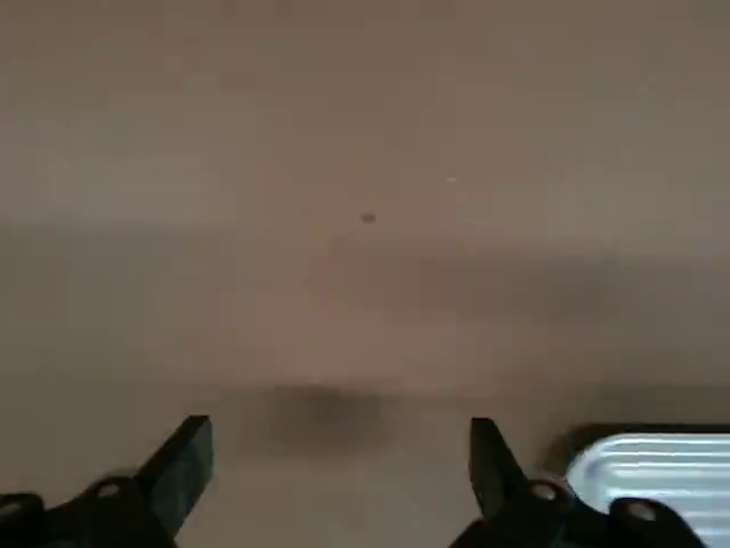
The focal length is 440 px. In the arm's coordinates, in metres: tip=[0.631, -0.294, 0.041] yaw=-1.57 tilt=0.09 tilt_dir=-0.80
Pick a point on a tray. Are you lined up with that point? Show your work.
Tray: at (662, 481)
Spot straight below the gripper: (343, 388)
Error right in the picture ~ 0.148 m
Error up in the picture ~ -0.047 m
Picture right, in the arm's axes = (cos(yaw), sin(yaw)) = (cos(-1.57), sin(-1.57)) = (0.001, -1.000)
Picture up, in the arm's axes = (-sin(yaw), cos(yaw)) = (1.000, 0.001)
Move = error right * picture right + error up * picture up = 0.148 * (0.001, -1.000) + (-0.047) * (1.000, 0.001) = (-0.047, -0.148) m
Goal = tip + move = (0.631, -0.294) + (-0.047, -0.148) = (0.584, -0.442) m
Distance to move = sqrt((-0.047)**2 + (-0.148)**2) = 0.155 m
Lined up (within 0.02 m)? 0.155 >= 0.02, so no
